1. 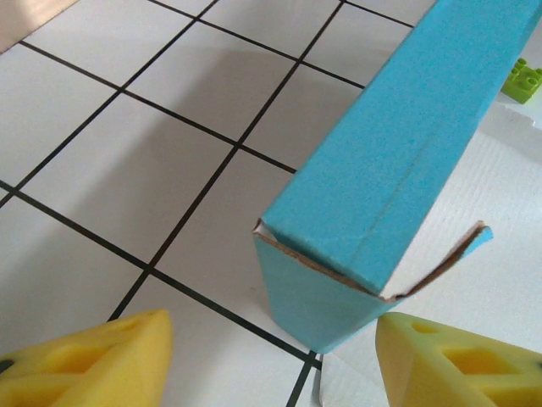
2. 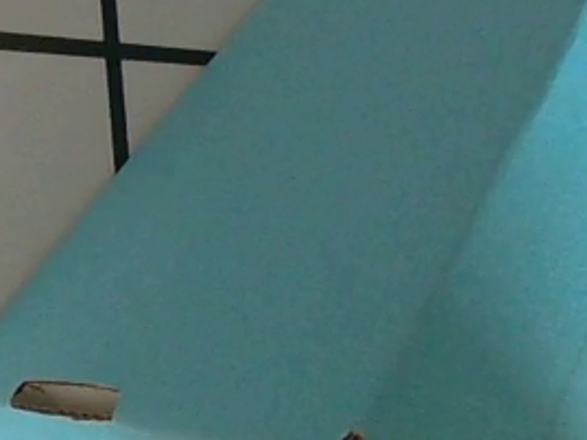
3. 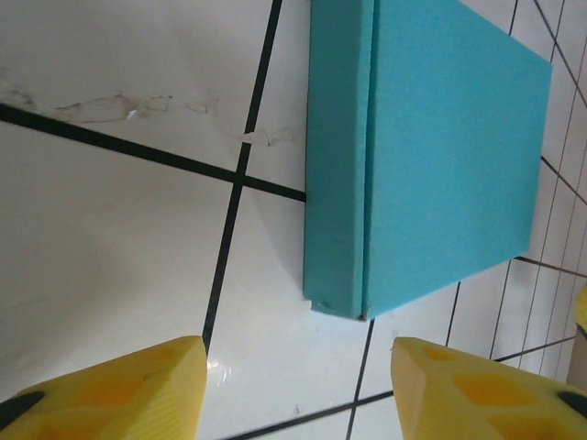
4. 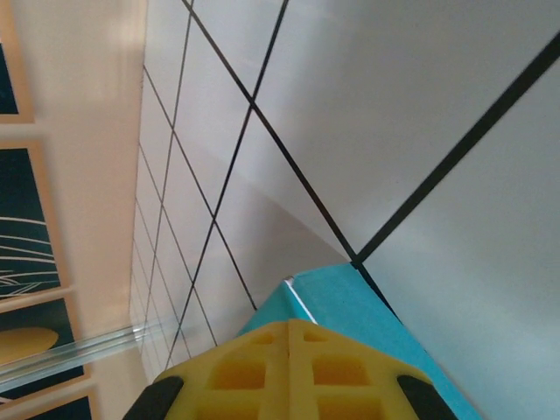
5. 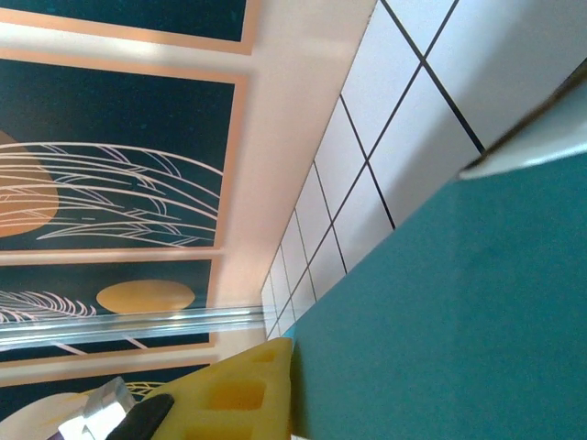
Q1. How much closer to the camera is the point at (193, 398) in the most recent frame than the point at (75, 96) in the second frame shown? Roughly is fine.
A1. 5 inches.

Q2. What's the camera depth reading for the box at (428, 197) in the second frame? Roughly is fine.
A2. 4 inches.

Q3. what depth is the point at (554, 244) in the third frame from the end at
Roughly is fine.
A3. 17 inches.

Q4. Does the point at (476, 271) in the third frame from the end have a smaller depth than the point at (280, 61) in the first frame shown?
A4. Yes.

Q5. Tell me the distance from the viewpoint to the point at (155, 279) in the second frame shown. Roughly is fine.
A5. 6 inches.

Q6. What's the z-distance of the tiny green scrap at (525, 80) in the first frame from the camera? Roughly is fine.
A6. 10 inches.

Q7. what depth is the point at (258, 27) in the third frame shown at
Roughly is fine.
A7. 5 inches.

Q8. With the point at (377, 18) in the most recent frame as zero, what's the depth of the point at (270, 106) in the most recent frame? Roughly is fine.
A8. 3 inches.

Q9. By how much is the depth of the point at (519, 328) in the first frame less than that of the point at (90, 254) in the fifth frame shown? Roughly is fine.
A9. 14 inches.

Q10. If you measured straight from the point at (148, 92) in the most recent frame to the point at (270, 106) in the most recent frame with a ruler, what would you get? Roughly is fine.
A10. 5 inches.

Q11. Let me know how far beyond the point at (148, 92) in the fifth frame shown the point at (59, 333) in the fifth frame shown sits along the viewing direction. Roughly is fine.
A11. 15 inches.

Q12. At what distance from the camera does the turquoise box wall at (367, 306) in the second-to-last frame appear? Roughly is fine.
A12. 5 inches.

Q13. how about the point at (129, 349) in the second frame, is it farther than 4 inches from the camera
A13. Yes.

